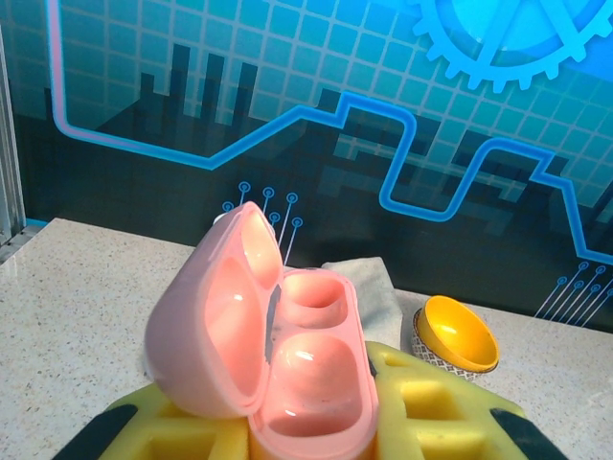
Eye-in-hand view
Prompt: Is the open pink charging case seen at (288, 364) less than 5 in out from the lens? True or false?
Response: true

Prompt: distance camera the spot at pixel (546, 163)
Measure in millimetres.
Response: 561 mm

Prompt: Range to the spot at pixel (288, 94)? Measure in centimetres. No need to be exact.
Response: 50 cm

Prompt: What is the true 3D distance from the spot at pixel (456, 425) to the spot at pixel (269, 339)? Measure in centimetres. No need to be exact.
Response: 4 cm

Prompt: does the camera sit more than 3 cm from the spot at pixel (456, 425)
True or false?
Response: true

